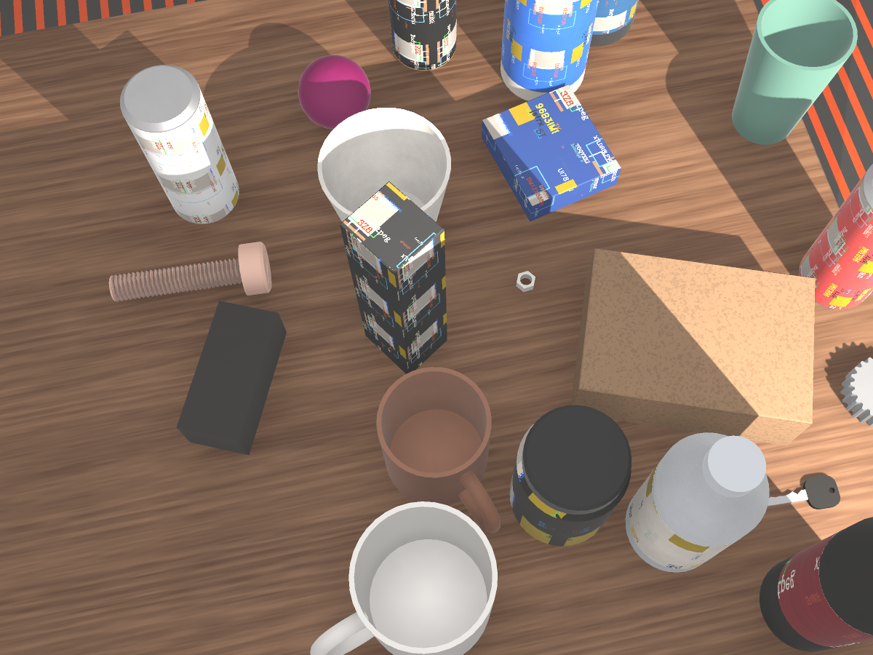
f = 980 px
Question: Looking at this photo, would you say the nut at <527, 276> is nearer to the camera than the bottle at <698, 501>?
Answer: No.

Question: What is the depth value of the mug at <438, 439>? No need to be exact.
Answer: 687 mm.

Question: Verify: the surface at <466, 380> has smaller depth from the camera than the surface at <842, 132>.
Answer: Yes.

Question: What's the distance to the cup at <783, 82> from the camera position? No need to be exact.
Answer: 694 mm.

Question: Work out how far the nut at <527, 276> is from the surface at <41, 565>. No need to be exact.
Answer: 395 mm.

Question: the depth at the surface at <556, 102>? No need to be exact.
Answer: 765 mm.

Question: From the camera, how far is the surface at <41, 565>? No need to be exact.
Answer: 663 mm.

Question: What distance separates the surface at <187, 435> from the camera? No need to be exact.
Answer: 676 mm.

